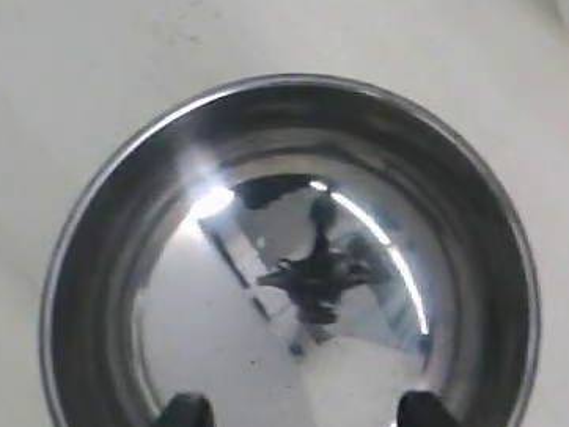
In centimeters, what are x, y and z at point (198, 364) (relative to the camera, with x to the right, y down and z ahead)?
(-3.0, 5.3, 27.0)

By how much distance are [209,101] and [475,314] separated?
0.357 feet

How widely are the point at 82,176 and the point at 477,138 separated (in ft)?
0.501

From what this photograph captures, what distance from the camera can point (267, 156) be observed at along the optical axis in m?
0.248

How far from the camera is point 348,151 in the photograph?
246 millimetres

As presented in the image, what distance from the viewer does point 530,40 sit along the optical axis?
317 mm

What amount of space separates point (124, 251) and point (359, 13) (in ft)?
0.467

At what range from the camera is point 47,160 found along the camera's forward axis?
0.285 meters

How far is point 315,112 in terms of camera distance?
0.762ft

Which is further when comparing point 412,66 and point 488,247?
point 412,66

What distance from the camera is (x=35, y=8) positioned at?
0.293m

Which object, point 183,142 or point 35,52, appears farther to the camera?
point 35,52

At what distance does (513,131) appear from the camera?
0.310m

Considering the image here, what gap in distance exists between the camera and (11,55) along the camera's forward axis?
0.950ft

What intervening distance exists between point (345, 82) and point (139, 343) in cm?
10.7

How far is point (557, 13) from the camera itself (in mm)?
321

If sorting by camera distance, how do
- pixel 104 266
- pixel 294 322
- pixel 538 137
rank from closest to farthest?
1. pixel 104 266
2. pixel 294 322
3. pixel 538 137

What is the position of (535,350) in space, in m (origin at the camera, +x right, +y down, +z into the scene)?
(0.074, 0.040, 0.224)

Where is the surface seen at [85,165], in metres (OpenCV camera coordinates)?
(-0.072, -0.017, 0.287)

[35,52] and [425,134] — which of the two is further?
[35,52]

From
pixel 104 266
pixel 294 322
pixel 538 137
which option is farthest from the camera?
pixel 538 137

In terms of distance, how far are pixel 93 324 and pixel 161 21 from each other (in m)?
0.130

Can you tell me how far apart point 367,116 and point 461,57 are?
0.099m
